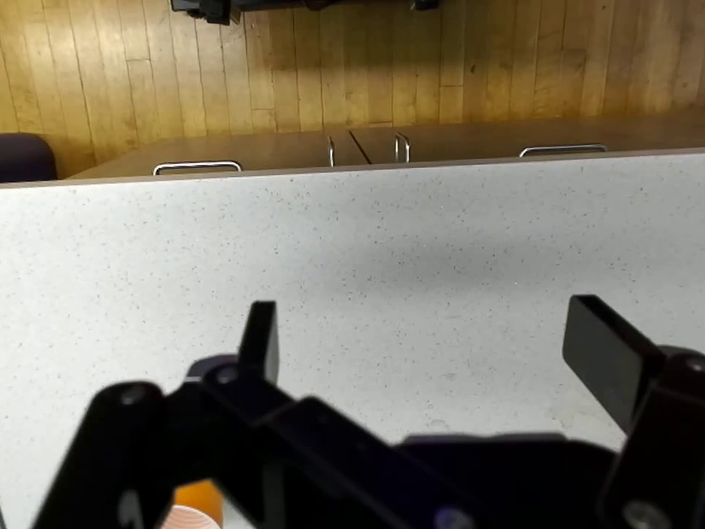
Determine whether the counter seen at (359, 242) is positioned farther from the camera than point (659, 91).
Nope.

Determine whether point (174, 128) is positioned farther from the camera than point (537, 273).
Yep.

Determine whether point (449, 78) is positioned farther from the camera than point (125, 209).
Yep.

